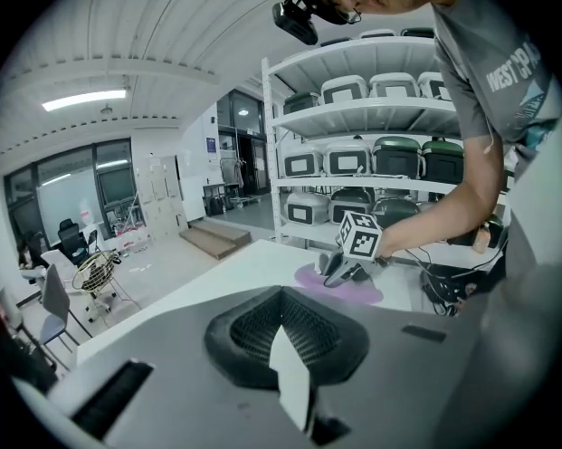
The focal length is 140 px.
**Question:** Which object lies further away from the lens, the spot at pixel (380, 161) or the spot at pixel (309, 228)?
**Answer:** The spot at pixel (309, 228).

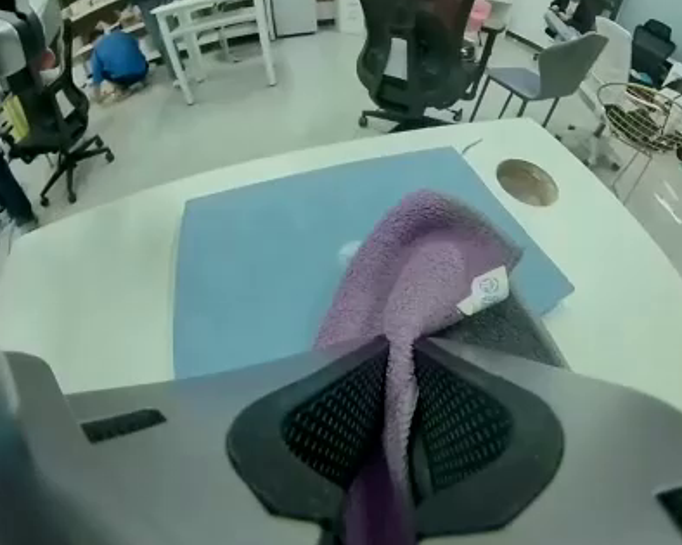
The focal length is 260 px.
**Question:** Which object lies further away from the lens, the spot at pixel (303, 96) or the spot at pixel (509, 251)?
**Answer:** The spot at pixel (303, 96).

